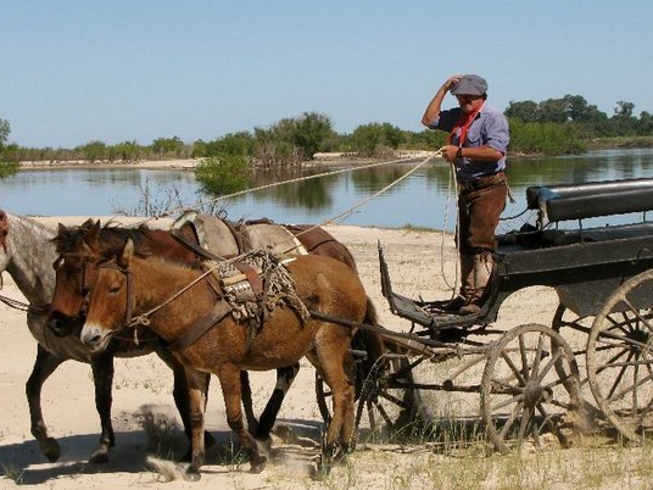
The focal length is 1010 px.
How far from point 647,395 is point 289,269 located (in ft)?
14.4

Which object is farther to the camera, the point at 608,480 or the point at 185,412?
the point at 185,412

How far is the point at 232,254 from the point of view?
8.57 m

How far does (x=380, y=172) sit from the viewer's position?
7973 cm

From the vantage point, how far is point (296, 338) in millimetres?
7761

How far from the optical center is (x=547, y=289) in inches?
704

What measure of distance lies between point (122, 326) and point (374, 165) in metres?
2.56

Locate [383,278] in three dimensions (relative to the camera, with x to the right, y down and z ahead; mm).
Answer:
(464, 274, 8277)

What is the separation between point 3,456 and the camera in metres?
9.10

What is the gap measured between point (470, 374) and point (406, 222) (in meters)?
28.7

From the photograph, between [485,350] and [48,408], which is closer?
[485,350]

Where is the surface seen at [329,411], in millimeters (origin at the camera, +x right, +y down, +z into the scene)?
(30, 1651, 10062)

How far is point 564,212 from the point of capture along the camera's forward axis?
7981 mm

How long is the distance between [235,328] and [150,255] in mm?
862

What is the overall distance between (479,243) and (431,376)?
13.5 feet

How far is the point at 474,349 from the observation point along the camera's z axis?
823 centimetres

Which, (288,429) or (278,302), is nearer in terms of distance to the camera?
(278,302)

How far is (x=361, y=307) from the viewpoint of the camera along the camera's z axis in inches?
324

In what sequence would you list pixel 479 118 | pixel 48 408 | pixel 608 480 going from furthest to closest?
pixel 48 408, pixel 479 118, pixel 608 480

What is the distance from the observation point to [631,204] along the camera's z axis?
26.4 feet

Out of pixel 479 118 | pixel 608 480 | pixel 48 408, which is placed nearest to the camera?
pixel 608 480

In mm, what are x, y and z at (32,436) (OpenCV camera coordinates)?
(-2835, 1849, 9774)

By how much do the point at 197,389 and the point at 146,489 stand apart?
81cm
